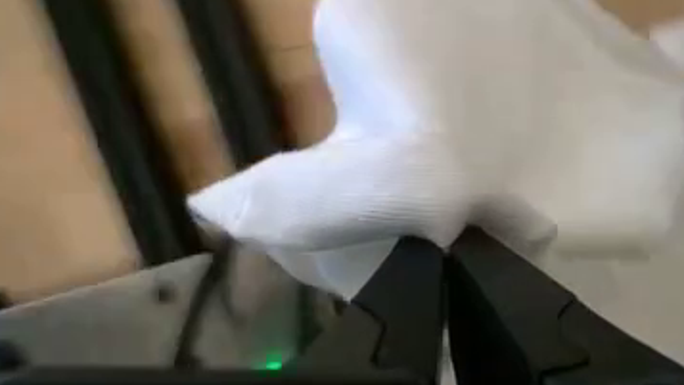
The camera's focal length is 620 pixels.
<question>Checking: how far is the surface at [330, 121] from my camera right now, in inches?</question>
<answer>around 9.7in</answer>
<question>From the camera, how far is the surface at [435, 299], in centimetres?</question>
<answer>around 7.7cm</answer>
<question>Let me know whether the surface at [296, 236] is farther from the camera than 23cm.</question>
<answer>no</answer>
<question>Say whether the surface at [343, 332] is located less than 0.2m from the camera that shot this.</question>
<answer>yes</answer>
